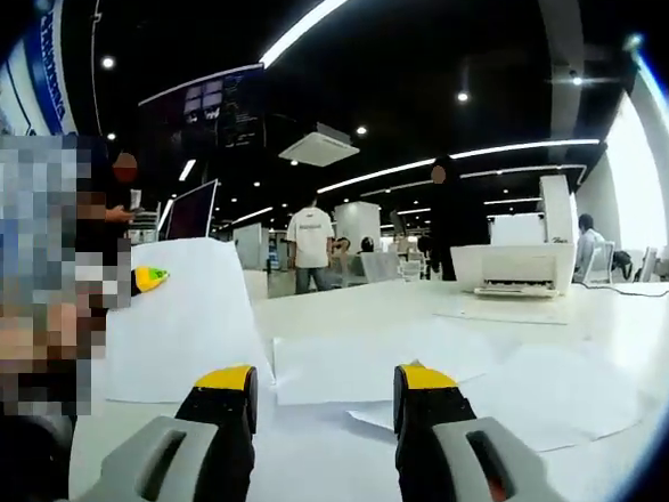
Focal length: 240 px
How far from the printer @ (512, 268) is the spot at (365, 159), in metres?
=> 4.19
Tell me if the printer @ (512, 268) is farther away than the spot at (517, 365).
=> Yep.
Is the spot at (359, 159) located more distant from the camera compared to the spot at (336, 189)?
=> Nope.
